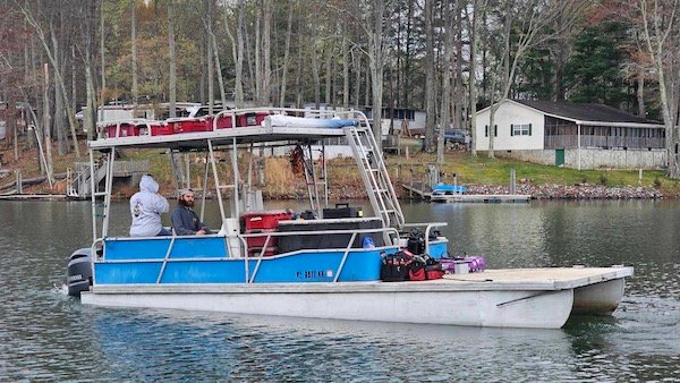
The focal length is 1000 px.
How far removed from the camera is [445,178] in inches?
2507

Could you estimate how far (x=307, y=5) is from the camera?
239ft

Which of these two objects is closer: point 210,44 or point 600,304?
point 600,304

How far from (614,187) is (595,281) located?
48442mm

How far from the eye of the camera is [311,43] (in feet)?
254

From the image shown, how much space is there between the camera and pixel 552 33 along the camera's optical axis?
261 ft

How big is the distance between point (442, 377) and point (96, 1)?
222 feet

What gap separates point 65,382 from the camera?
14977mm

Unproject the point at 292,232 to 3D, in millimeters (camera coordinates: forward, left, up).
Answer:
(18562, 876, -771)

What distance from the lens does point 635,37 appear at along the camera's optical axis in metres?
72.9

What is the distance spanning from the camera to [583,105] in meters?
78.3

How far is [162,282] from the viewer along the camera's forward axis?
2002cm

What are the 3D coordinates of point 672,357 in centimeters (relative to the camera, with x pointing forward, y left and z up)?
(1565, -522, -261)

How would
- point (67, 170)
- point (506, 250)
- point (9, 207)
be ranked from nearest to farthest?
point (506, 250) < point (9, 207) < point (67, 170)

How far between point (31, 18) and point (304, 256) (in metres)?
54.7

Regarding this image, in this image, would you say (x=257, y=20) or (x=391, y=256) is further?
(x=257, y=20)

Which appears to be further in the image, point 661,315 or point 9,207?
point 9,207

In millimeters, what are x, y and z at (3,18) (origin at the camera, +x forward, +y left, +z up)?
(70438, 23752, 12217)

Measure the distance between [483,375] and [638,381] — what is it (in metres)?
2.23

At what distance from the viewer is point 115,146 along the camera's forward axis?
20422 millimetres

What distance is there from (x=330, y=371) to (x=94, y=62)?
222 ft

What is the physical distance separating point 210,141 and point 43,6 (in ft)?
185

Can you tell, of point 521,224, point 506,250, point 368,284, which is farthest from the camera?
point 521,224
